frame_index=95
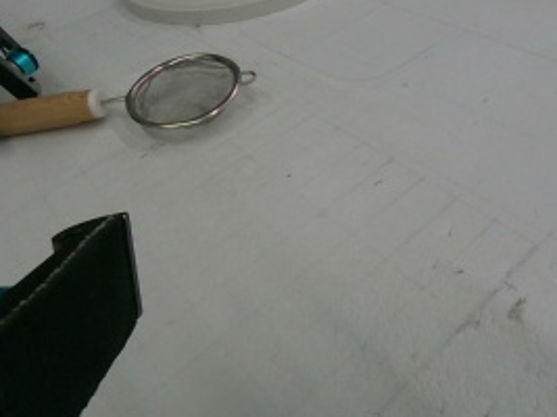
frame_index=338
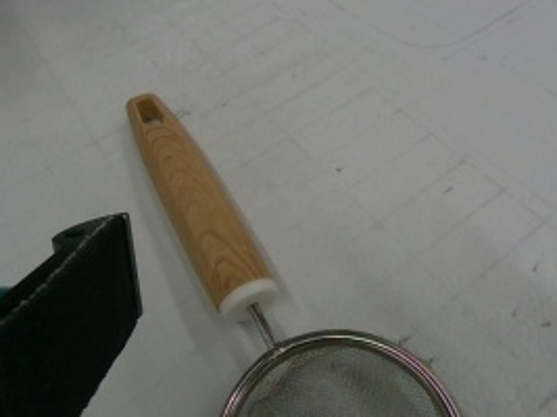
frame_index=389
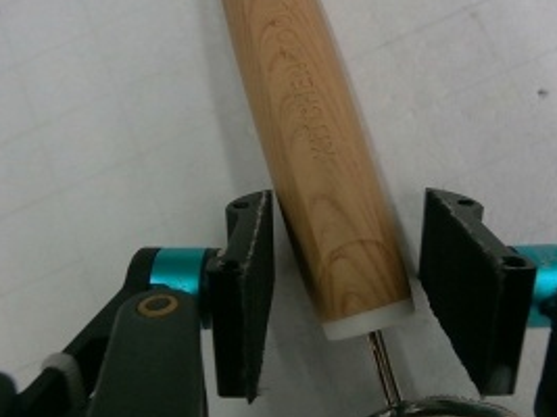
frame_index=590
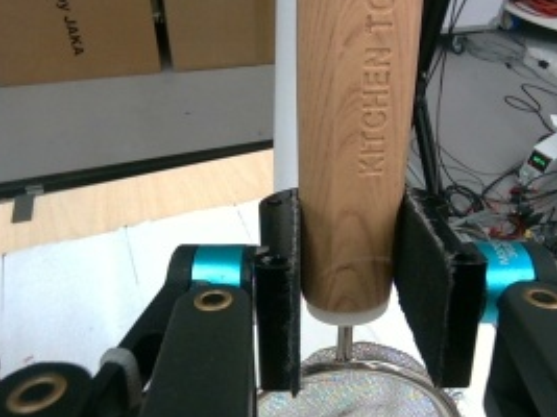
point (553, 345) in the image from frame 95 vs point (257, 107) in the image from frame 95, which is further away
point (257, 107) in the image from frame 95
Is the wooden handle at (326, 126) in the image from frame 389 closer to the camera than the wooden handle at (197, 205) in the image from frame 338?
Yes
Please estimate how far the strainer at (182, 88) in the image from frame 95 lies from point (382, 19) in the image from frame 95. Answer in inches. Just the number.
6.0
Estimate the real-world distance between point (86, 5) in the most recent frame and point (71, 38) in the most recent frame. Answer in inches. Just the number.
5.5
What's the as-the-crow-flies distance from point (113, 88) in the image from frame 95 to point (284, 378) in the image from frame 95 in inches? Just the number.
9.4
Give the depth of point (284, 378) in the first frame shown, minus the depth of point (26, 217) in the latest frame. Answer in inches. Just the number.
-15.3
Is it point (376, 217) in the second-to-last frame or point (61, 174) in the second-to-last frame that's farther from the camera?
point (61, 174) in the second-to-last frame
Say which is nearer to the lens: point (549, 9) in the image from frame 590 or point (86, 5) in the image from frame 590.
point (86, 5) in the image from frame 590
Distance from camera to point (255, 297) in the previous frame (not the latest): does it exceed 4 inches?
No
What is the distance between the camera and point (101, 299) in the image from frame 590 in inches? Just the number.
17.8
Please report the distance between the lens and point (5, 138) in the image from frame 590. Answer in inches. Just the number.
61.0
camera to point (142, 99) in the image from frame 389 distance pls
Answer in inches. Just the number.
4.7
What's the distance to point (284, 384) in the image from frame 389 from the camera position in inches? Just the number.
4.1
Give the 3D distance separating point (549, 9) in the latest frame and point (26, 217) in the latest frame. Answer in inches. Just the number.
102.5
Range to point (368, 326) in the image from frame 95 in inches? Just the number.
6.4
